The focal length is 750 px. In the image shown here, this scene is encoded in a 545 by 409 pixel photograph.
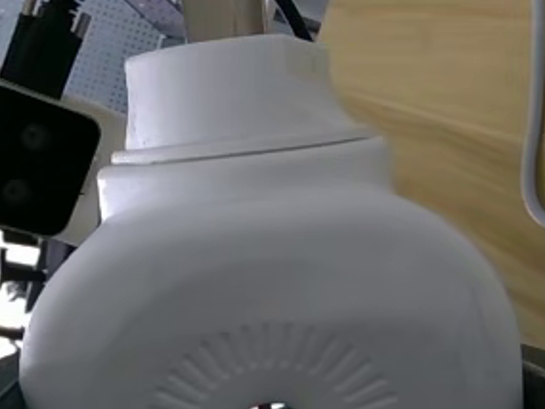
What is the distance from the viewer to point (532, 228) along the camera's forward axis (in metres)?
0.415

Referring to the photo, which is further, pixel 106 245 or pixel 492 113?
pixel 492 113

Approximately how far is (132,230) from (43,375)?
0.061 feet

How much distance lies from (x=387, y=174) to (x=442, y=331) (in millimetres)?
20

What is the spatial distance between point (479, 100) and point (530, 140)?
0.209ft

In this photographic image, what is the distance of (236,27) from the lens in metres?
0.091

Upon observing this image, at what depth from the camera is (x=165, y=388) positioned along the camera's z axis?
0.079 m

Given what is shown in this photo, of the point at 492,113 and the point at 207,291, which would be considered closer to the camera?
the point at 207,291

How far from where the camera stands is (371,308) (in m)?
0.080

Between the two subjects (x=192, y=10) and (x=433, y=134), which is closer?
(x=192, y=10)

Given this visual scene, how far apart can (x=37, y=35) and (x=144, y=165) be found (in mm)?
151

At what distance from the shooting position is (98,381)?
0.077 metres

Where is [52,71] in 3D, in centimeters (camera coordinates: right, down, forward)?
(-6.6, -3.9, 22.2)

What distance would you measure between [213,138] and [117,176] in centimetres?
1.3

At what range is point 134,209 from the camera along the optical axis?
0.275 feet

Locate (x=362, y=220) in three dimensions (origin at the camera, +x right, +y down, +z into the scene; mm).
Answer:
(9, 2, 81)

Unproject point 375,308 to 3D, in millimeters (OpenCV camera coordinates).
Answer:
(11, 11, 80)

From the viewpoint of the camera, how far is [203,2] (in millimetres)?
92

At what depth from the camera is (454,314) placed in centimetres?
8.1

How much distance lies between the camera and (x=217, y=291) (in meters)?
0.078
